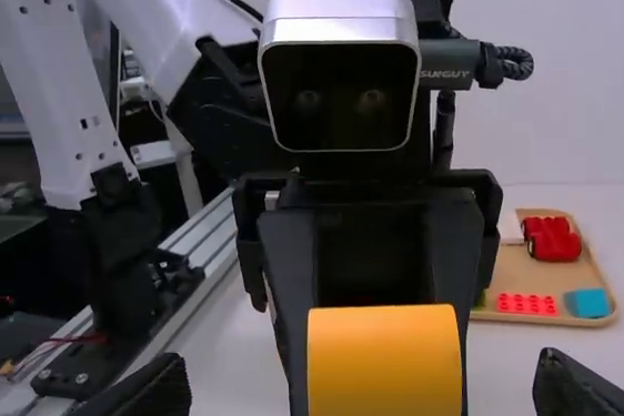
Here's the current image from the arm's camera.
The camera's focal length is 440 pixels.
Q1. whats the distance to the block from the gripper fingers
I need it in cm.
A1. 1.1 cm

